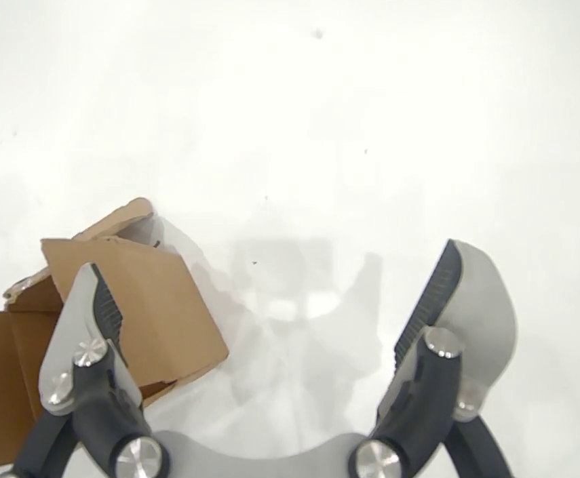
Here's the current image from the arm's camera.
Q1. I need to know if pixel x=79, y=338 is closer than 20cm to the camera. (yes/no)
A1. yes

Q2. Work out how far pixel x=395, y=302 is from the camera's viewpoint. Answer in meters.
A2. about 0.216m

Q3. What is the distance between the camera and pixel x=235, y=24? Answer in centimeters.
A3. about 26.7cm

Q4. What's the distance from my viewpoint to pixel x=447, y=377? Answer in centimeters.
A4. about 7.4cm

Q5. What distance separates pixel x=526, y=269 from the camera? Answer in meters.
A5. about 0.215m

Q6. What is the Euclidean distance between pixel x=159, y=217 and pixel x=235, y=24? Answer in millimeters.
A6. about 173mm

